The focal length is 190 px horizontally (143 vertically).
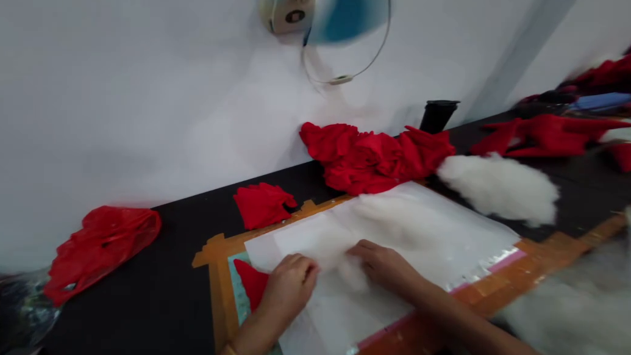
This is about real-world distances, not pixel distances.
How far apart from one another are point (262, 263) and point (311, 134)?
1.512ft

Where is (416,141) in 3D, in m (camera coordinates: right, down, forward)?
(0.294, -0.141, 0.596)

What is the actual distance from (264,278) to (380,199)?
32.4 cm

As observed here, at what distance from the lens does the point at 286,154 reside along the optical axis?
0.656 metres

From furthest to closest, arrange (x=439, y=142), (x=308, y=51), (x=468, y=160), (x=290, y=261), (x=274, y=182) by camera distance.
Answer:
(x=274, y=182) → (x=439, y=142) → (x=468, y=160) → (x=308, y=51) → (x=290, y=261)

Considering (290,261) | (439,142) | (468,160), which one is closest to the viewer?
(290,261)

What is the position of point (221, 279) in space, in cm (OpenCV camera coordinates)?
(-19.6, 27.7, 39.3)

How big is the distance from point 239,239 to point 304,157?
39.0cm

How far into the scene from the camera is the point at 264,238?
18.26 inches

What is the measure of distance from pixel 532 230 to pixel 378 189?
0.314 meters

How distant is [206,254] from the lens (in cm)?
43.1

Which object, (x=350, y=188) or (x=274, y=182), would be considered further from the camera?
(x=274, y=182)

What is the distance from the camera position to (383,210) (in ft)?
1.527

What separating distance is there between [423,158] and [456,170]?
98 millimetres

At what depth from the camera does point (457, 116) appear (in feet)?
3.191

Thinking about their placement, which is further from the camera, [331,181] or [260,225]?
[331,181]

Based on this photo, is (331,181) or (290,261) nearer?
(290,261)

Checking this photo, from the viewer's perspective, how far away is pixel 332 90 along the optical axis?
548mm

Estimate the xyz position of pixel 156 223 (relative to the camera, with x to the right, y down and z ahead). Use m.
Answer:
(-0.434, 0.168, 0.486)

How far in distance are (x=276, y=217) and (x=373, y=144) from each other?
0.363 metres

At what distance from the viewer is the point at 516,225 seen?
476mm

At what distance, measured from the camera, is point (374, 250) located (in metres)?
0.354

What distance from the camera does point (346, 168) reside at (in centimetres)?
53.4
